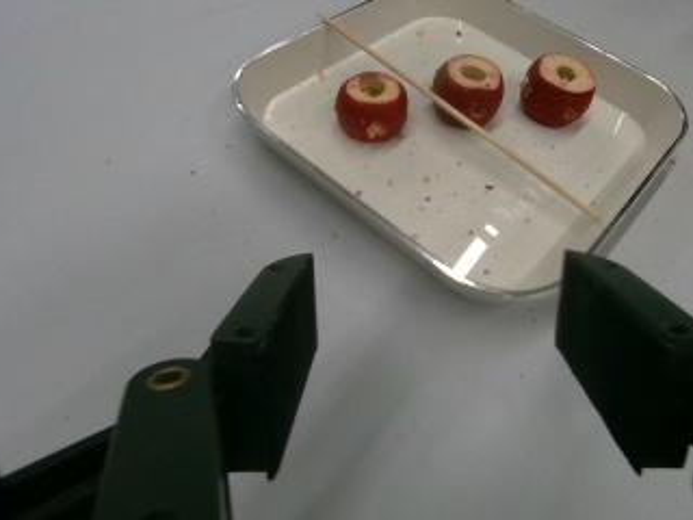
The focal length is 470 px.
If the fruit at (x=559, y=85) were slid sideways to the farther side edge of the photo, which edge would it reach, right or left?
left
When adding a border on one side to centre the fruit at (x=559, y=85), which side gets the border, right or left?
right
